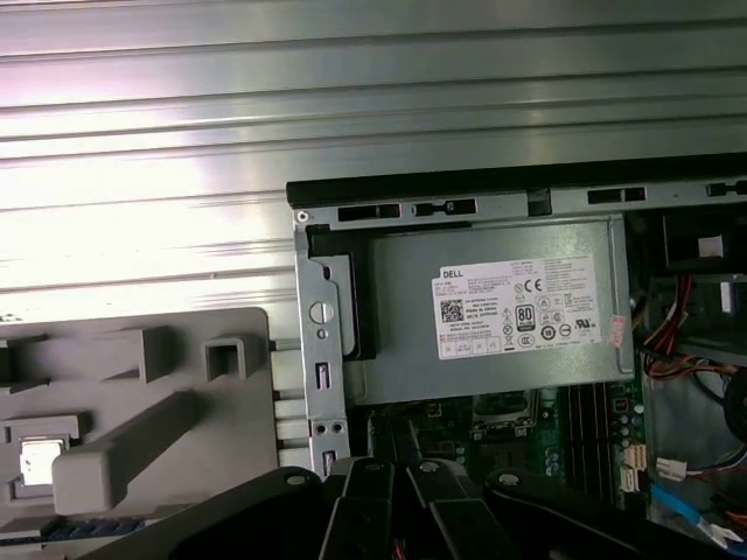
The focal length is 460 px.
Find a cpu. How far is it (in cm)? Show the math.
Location: (39, 459)
Edge pixels: (44, 436), (44, 485)
Span in pixels = 485 - 436 = 49 px
Actual span: about 3.7 cm
Distance = focal length * actual span / span in pixels = 460 * 3.7 / 49 = 34.7 cm
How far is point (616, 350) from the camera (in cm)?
21.7
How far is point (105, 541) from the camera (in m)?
0.337
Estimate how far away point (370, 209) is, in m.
0.203
